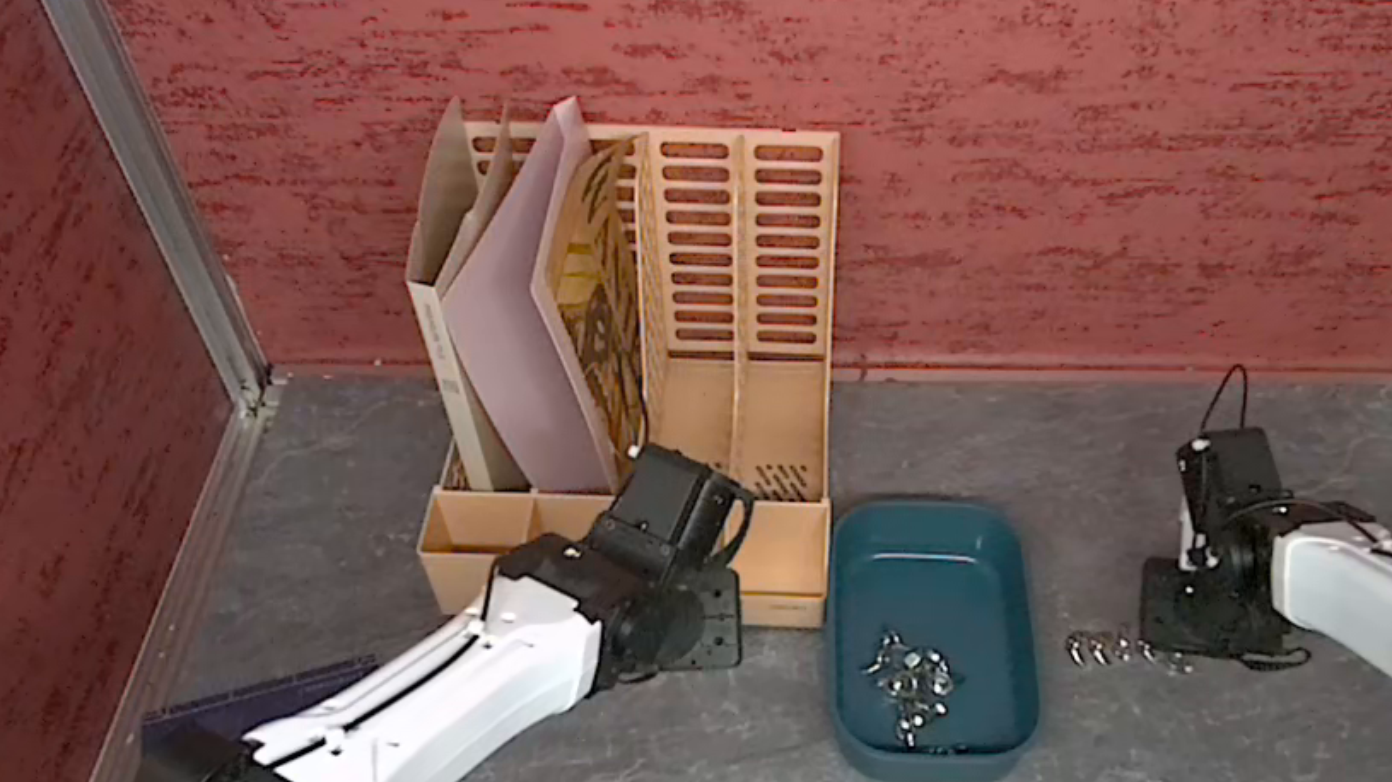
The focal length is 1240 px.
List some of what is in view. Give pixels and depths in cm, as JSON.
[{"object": "teal plastic storage tray", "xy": [933, 605], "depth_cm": 104.5}, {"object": "patterned gold black booklet", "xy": [605, 256], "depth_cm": 107.0}, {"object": "brown cardboard folder", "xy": [463, 169], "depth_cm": 105.4}, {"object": "pink paper folder", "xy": [554, 427], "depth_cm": 104.1}, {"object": "beige plastic file organizer", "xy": [740, 222], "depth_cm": 111.4}]
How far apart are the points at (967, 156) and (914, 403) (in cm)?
25.5
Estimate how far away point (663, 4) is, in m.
0.962
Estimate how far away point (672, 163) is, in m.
1.067
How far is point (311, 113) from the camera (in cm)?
104.4
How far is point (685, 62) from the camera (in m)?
0.999
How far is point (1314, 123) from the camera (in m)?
1.046
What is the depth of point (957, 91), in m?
1.024
